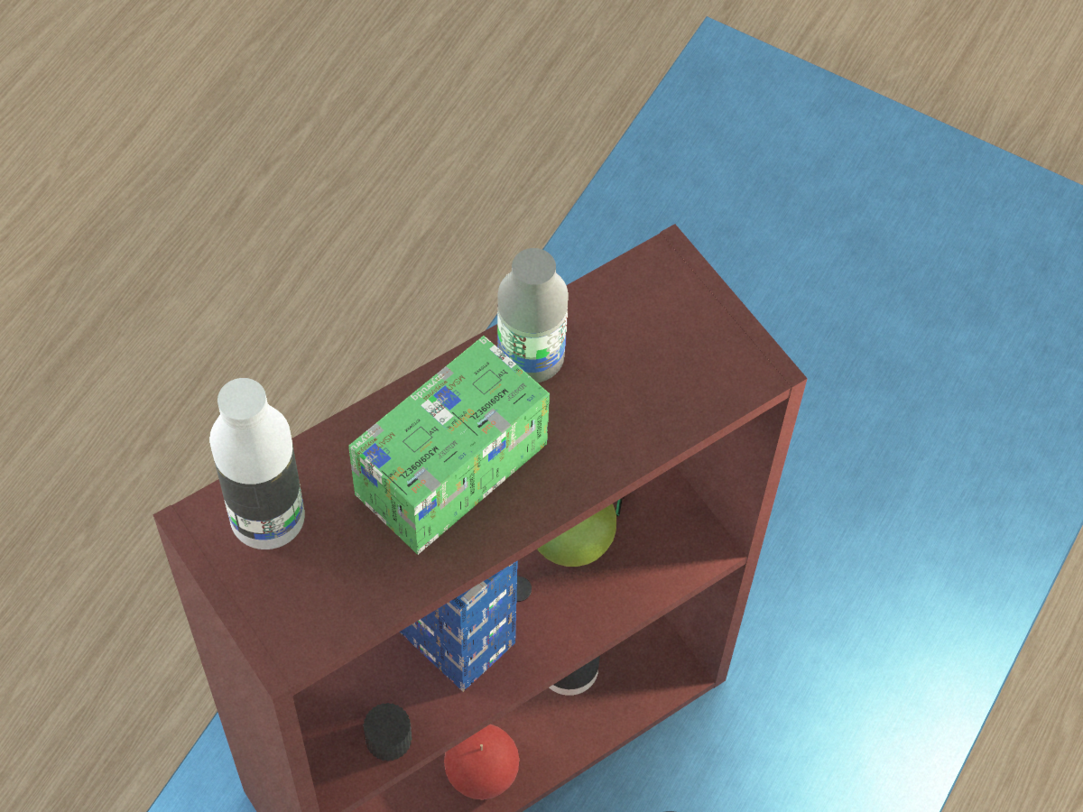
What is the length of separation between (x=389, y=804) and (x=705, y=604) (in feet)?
1.148

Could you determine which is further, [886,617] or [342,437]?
[886,617]

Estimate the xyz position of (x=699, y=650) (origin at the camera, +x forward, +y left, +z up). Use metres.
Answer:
(1.917, -0.153, -0.236)

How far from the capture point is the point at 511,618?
158.2cm

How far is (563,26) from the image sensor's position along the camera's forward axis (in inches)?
127.01

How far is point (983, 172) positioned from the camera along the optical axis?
2.256 meters

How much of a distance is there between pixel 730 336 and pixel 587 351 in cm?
10.6

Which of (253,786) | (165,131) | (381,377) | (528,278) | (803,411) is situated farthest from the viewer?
(165,131)

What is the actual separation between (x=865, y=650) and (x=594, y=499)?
66.4cm

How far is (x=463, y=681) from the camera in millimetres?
1595

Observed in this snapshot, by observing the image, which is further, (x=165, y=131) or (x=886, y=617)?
(x=165, y=131)

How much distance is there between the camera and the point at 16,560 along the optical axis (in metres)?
2.731

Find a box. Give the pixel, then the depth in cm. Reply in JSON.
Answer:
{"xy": [449, 444], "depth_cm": 132.2}

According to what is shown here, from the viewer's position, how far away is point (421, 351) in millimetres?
2913

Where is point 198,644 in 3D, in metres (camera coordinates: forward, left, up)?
(1.553, 0.269, -0.187)

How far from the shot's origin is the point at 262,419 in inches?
48.75

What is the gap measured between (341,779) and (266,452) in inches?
16.31

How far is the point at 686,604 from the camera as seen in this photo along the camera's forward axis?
188.4 centimetres
